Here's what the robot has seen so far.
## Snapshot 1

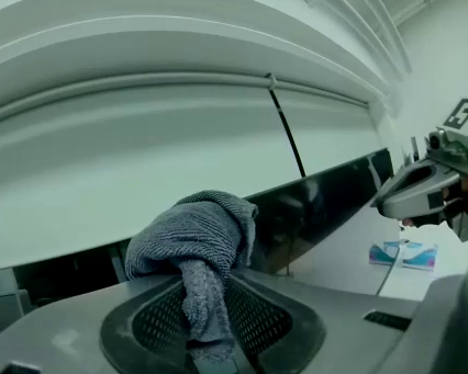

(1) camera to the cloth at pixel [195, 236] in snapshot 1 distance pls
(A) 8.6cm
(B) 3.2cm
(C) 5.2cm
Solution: A
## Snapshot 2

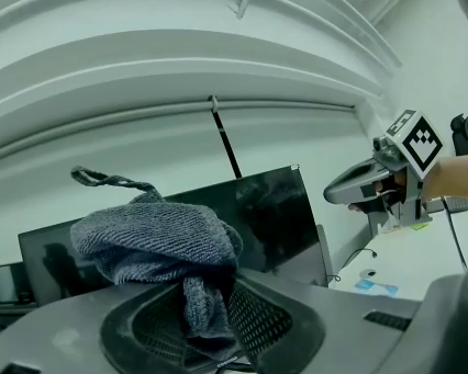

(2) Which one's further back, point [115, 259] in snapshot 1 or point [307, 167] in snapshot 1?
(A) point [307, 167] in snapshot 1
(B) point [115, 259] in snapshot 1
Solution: A
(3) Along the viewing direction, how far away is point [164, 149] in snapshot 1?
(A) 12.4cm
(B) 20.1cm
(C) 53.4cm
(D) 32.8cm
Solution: C
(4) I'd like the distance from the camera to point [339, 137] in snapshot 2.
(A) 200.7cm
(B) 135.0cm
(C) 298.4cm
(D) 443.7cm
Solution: B
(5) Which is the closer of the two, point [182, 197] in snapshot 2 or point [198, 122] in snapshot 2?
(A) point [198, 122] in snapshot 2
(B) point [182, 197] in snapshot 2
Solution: B
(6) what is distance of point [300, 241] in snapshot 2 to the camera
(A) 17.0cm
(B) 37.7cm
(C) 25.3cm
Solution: B
